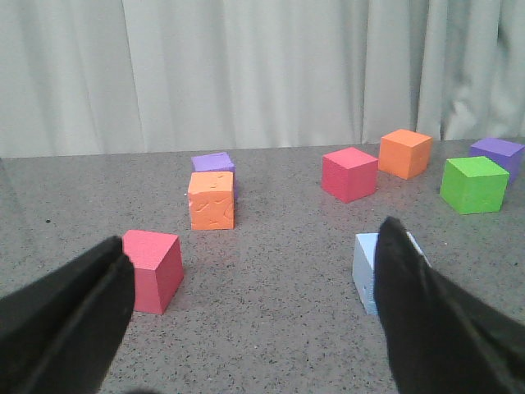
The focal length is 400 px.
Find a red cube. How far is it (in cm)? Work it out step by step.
Location: (349, 168)
Endpoints: (323, 173), (376, 175)
Size in the image = √((376 - 323)² + (175 - 173)²) = 53 px
Actual size ≈ 8.2 cm
Depth = focal length × actual size / size in the image = 400 × 8.2 / 53 = 61.9 cm
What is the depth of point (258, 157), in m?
0.792
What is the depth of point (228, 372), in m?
0.366
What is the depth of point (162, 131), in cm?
81.4
